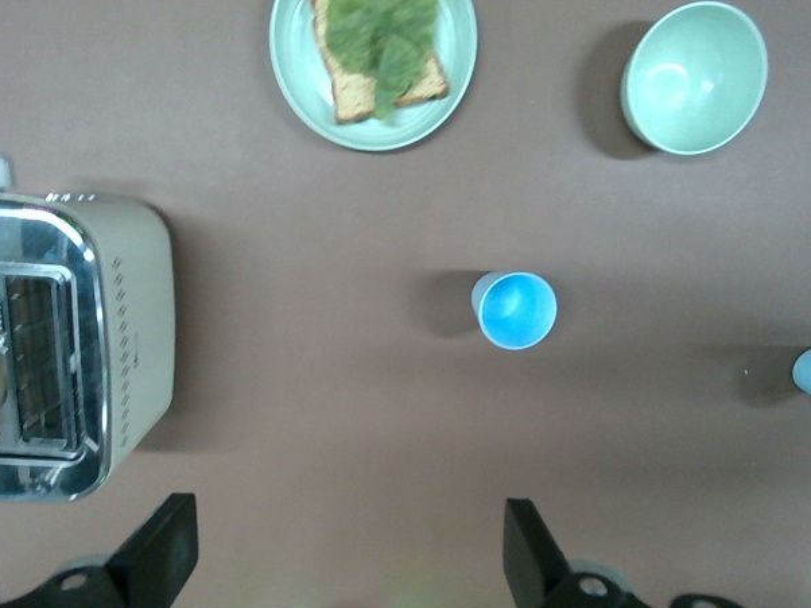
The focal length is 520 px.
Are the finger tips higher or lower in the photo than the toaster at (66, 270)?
Lower.
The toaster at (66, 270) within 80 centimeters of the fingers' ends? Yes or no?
Yes.
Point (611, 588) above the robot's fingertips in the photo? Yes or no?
No.
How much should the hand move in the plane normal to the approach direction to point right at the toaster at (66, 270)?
Left by 22.8 centimeters, up by 8.7 centimeters.
